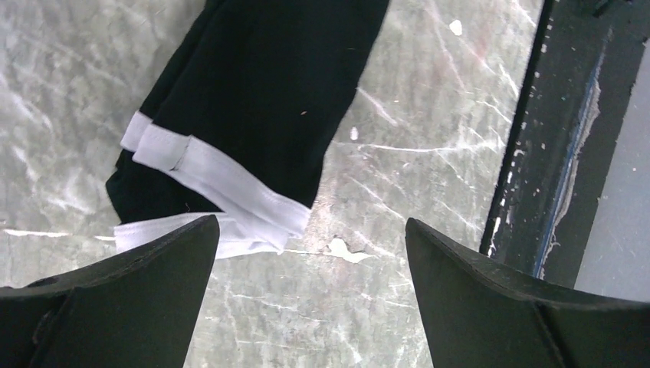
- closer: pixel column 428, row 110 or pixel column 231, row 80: Pixel column 231, row 80
